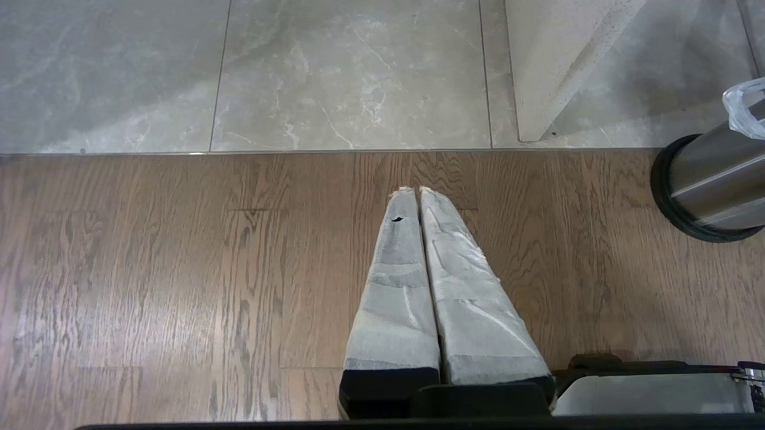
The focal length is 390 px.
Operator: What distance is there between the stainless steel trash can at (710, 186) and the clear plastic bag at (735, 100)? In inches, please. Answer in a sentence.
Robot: Taking depth into account, the stainless steel trash can at (710, 186) and the clear plastic bag at (735, 100) are 6.4 inches apart.
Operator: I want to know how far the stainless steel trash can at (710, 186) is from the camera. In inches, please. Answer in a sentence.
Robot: The scene depth at the stainless steel trash can at (710, 186) is 27.3 inches.
